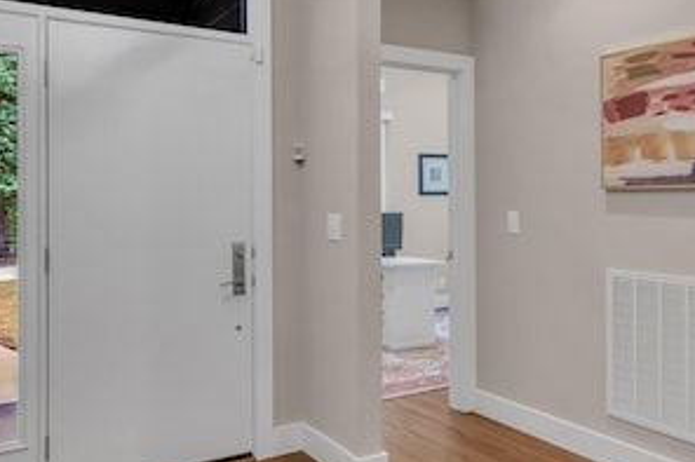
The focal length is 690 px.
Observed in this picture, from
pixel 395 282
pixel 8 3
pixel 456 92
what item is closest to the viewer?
pixel 8 3

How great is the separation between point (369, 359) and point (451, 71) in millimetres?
1833

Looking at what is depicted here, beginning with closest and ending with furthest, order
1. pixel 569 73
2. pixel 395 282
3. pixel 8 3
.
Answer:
pixel 8 3
pixel 569 73
pixel 395 282

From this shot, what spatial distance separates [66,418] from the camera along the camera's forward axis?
299 cm

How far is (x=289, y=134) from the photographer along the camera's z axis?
3482 millimetres

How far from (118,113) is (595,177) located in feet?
7.36

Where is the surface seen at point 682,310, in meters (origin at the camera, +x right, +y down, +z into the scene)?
(1.44, 0.34, 2.97)

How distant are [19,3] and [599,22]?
2.60 metres

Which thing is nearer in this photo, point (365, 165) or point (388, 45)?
point (365, 165)

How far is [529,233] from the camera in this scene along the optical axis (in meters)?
3.75

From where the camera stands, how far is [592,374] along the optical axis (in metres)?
3.40

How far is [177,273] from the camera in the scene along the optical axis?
3197mm

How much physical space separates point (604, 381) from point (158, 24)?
8.74ft

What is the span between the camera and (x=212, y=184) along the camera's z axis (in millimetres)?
3259

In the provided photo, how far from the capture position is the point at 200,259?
325 centimetres

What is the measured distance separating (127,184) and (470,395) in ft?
7.68

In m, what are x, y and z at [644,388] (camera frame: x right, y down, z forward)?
(1.34, 0.70, 3.13)

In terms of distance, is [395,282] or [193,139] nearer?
[193,139]

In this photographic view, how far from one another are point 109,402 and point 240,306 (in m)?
0.70

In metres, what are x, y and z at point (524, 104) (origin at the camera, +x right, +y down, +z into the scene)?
(0.97, -0.70, 3.73)

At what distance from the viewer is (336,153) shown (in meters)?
3.20

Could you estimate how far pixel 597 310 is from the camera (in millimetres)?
3380
